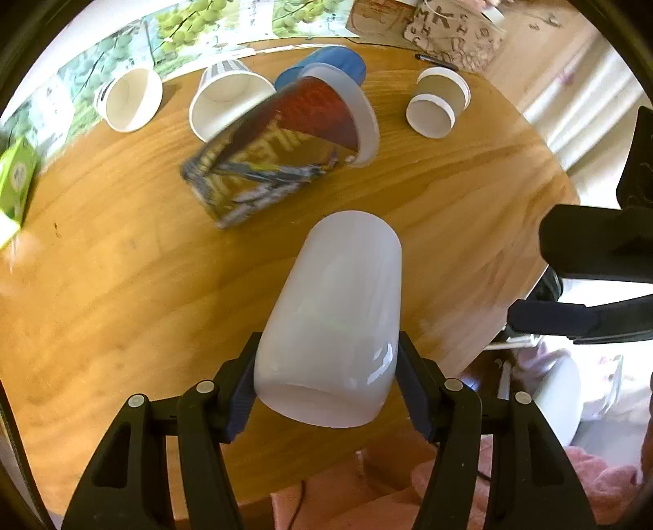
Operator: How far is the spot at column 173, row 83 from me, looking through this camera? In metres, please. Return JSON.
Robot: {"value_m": 0.213}
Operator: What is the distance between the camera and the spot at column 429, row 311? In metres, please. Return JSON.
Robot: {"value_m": 0.190}
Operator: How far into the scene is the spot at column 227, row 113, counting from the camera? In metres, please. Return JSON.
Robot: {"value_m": 0.181}
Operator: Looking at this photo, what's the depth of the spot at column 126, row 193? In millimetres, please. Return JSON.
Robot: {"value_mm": 167}
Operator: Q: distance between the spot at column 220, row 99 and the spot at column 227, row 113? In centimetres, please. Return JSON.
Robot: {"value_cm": 1.9}
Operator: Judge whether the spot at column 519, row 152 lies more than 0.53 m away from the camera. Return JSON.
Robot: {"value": false}
